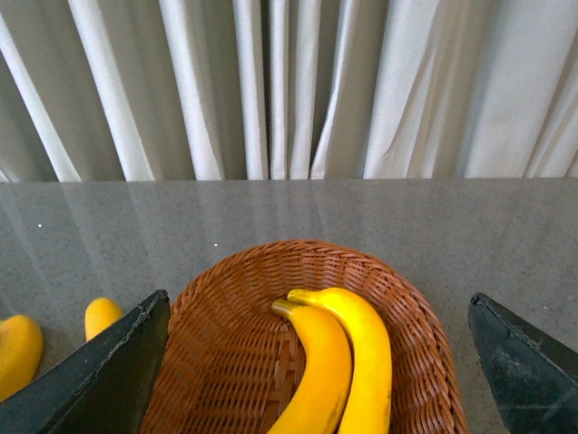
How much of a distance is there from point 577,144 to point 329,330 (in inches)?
22.68

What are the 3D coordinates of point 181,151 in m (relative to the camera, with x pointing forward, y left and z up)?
(0.695, 0.208, 0.126)

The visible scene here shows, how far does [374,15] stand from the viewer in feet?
1.738

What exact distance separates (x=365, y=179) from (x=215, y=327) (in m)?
0.417

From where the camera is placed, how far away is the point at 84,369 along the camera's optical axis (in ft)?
0.221

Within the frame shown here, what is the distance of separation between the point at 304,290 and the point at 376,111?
13.55 inches

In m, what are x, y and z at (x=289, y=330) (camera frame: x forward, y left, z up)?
(0.361, 0.000, -0.114)

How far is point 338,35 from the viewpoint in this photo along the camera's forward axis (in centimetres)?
52.9

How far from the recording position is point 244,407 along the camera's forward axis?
29.7 centimetres

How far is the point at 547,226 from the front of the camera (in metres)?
0.527

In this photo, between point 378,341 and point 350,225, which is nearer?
point 378,341

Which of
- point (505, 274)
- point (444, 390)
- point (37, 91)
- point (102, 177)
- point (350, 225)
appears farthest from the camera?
point (102, 177)

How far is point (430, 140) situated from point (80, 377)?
65.0 cm

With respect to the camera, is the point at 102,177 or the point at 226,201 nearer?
the point at 226,201

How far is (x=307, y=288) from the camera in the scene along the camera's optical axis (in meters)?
0.400

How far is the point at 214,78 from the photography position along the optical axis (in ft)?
1.969

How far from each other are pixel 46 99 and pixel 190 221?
32.2 centimetres

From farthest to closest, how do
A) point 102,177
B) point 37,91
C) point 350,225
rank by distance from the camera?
point 102,177, point 37,91, point 350,225

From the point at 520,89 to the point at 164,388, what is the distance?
0.630 m

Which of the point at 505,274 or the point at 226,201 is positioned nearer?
the point at 505,274

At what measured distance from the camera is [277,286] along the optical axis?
398 millimetres

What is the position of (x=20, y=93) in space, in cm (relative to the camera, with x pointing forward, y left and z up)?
(61.6, 46.0, 21.2)

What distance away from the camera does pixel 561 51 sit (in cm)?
51.1
